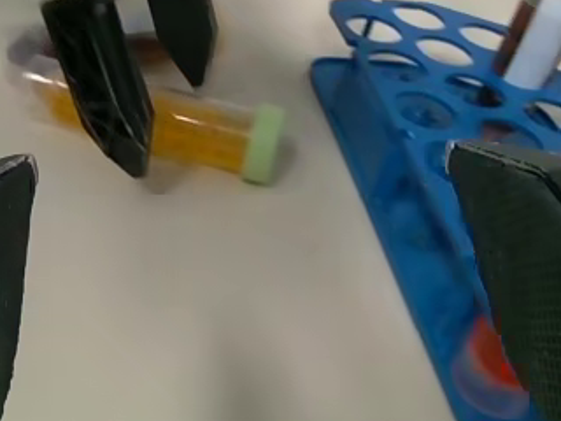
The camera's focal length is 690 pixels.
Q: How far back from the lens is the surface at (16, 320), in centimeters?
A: From where the picture was taken, the surface at (16, 320) is about 9.0 cm away.
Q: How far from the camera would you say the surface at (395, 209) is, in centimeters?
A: In camera coordinates, the surface at (395, 209) has a depth of 29.5 cm.
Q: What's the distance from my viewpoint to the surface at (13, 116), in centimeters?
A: From where the picture was taken, the surface at (13, 116) is about 29.3 cm away.
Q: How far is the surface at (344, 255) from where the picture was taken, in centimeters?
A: The photo places the surface at (344, 255) at a depth of 28.3 cm.
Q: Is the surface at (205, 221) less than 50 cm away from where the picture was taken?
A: yes
